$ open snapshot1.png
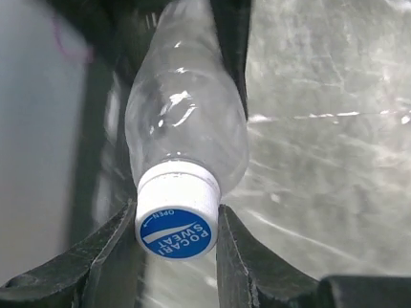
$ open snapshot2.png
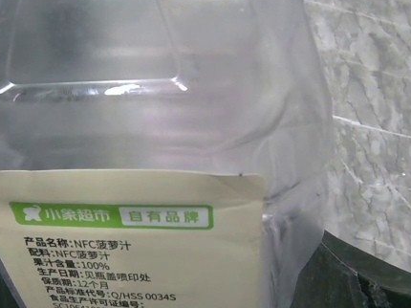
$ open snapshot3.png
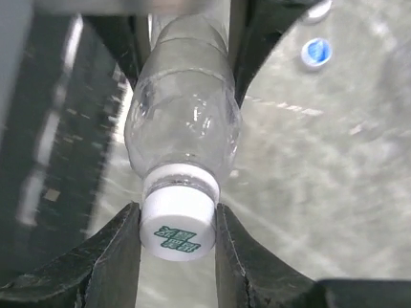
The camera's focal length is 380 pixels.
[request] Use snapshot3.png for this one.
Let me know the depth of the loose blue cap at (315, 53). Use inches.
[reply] Approximately 16.2 inches
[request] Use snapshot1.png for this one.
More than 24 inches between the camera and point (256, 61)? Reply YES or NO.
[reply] NO
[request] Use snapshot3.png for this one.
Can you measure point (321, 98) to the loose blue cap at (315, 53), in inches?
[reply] Approximately 1.9 inches
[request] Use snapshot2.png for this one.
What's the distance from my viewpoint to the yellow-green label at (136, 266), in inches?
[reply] Approximately 2.7 inches
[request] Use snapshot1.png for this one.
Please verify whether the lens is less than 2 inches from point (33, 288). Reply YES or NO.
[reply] NO
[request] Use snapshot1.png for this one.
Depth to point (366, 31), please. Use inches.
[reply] Approximately 15.7 inches
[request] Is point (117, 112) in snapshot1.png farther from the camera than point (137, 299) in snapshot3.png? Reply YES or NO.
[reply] YES
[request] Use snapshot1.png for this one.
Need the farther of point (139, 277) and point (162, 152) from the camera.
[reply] Point (139, 277)
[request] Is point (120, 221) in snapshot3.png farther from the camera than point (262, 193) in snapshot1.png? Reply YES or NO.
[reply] NO
